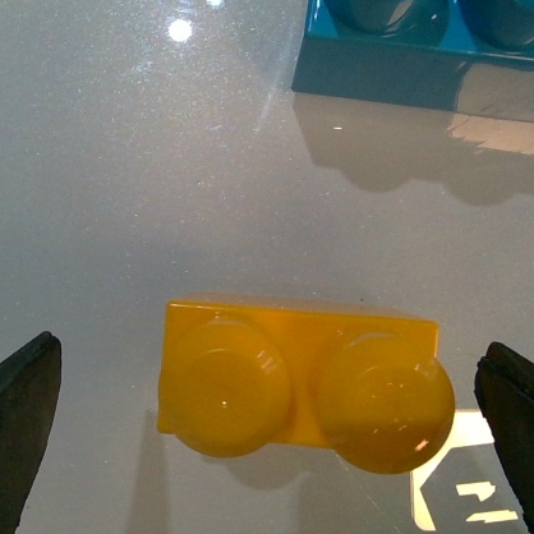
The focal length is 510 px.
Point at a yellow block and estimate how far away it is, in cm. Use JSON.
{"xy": [348, 380], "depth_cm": 9.4}
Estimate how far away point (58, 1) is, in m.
0.169
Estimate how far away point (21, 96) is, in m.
0.167
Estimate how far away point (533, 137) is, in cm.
15.7
